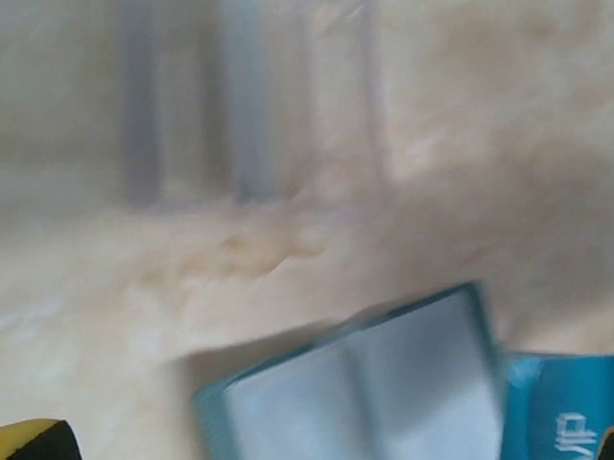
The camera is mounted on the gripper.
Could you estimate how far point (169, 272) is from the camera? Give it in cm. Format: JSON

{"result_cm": 21.6}

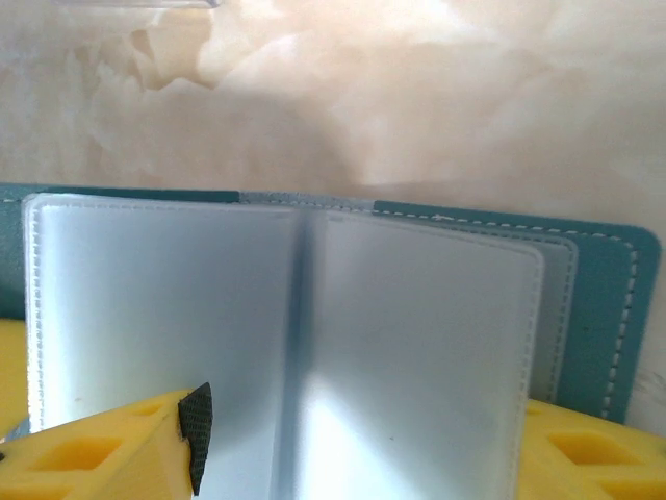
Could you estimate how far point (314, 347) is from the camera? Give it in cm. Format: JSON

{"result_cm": 9.7}

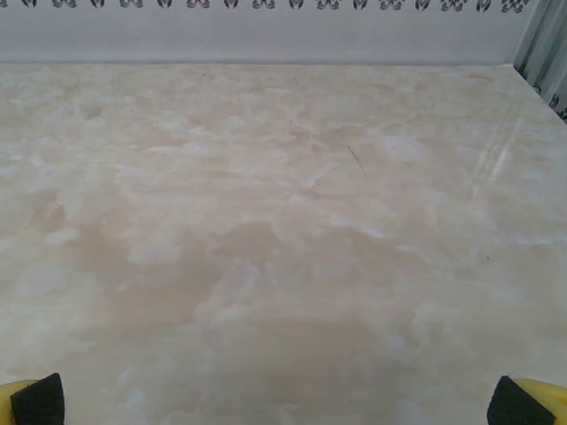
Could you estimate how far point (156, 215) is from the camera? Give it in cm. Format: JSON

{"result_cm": 26.1}

